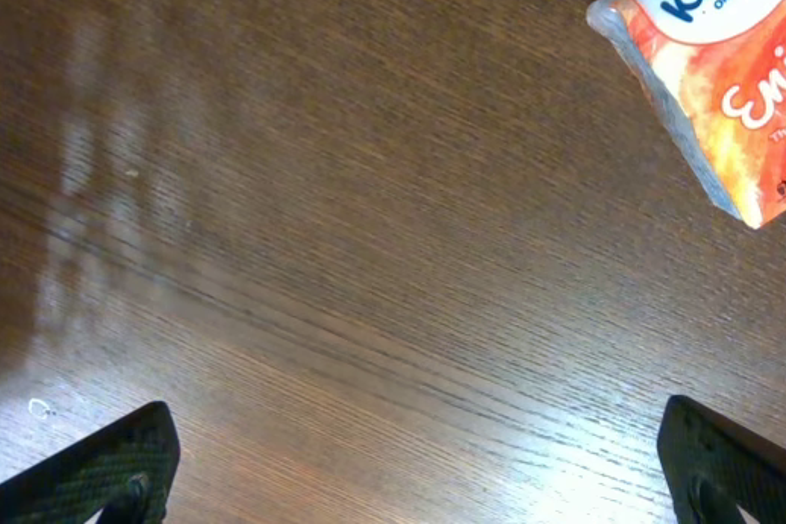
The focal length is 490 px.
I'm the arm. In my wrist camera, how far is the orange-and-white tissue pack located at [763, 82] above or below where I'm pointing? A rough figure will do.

up: 57mm

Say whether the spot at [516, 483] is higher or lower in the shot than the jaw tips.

lower

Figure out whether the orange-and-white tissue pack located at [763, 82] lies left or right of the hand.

right

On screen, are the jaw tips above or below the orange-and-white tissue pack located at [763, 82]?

below

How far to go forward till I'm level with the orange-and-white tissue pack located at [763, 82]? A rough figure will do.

around 53mm

